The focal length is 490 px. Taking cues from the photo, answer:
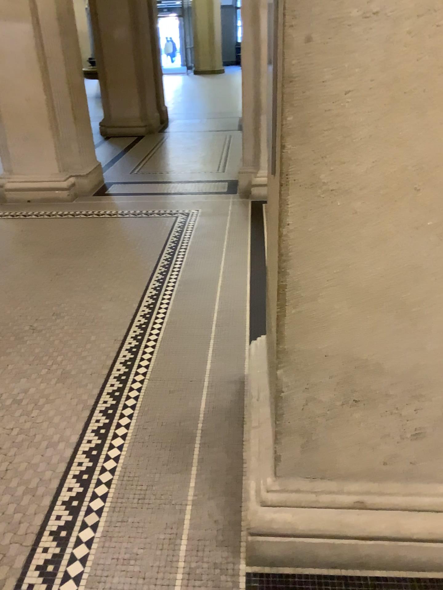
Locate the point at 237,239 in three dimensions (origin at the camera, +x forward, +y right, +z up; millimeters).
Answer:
(4090, 144, 410)

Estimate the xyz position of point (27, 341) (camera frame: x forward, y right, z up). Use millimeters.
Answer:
(2805, -1107, -302)

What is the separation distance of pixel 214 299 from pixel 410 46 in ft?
7.67

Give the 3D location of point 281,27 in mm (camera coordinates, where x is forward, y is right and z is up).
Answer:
(1015, 127, 543)

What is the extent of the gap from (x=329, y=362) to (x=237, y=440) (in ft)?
2.95

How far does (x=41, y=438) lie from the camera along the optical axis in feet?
6.89

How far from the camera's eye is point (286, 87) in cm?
103

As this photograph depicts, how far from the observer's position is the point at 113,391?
2.37 meters

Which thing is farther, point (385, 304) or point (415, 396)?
point (415, 396)

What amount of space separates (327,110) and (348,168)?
0.13 meters

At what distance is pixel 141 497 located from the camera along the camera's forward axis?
5.94 ft

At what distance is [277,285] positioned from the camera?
1232mm

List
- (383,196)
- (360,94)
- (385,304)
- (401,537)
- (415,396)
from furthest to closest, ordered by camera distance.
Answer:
(401,537)
(415,396)
(385,304)
(383,196)
(360,94)

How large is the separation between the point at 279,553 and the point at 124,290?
2.16 m

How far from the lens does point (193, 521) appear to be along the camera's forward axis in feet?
5.63

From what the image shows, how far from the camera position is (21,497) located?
1822mm

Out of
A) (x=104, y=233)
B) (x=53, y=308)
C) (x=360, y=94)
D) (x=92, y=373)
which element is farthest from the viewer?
(x=104, y=233)

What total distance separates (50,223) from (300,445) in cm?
389

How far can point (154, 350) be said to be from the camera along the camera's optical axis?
2691 mm

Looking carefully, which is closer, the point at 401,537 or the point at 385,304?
the point at 385,304

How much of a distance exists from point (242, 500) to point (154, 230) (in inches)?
120

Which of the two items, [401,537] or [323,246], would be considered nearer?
[323,246]

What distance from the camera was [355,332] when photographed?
127 cm
